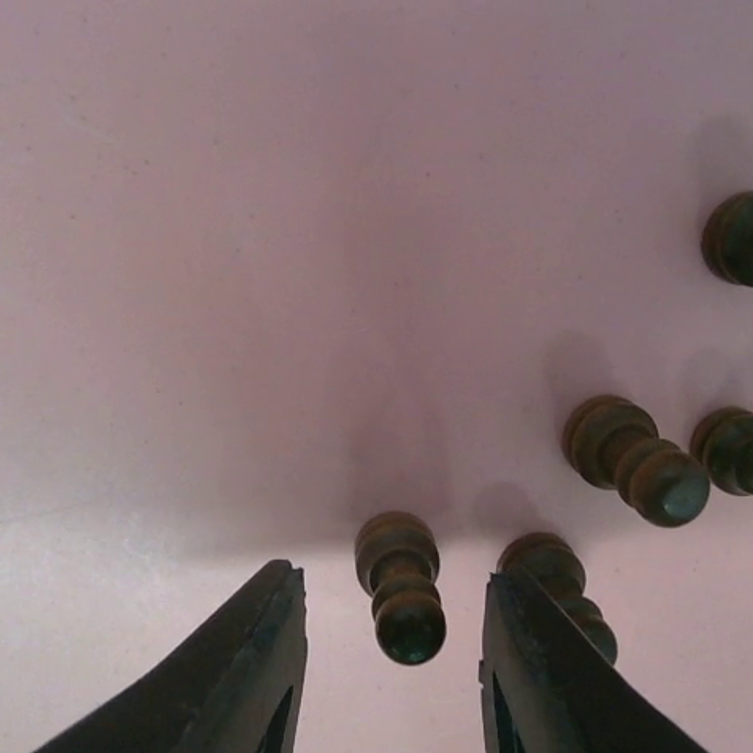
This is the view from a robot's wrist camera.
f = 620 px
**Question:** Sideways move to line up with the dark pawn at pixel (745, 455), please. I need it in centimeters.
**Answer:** Roughly 5.9 cm to the right for the dark pawn at pixel (745, 455).

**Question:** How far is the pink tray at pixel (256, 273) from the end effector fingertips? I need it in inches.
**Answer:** About 2.2 in.

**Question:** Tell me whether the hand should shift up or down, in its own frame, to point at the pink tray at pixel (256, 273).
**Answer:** In the end effector's frame, pointing straight at the pink tray at pixel (256, 273) requires the gripper to move up.

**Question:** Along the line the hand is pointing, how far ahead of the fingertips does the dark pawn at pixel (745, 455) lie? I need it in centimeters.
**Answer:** Close to 2.0 cm.

